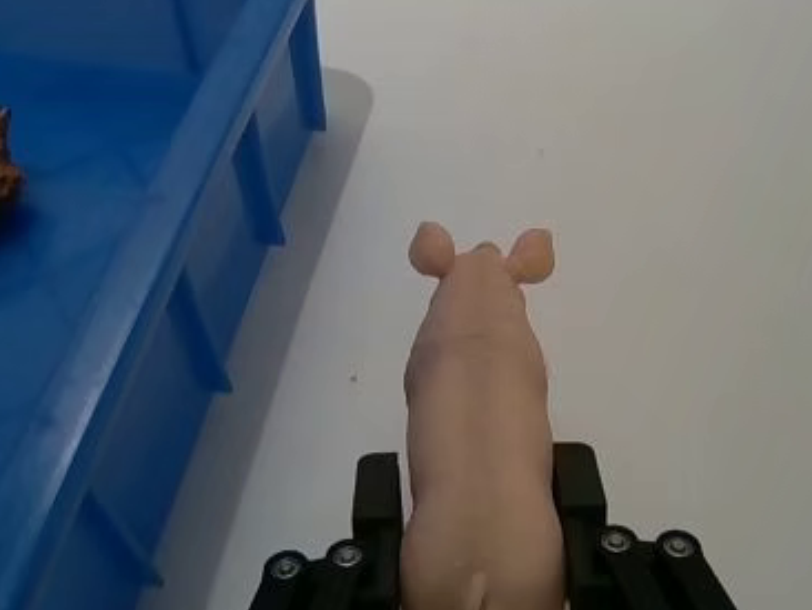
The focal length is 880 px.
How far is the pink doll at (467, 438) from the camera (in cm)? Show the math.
Actual span ≈ 2.7 cm
Endpoints: (407, 438), (551, 438)
Span in pixels = 551 − 407 = 144 px
Depth = focal length × actual span / span in pixels = 880 × 2.7 / 144 = 16.5 cm
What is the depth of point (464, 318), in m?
0.172
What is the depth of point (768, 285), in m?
0.245
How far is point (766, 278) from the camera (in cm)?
24.7
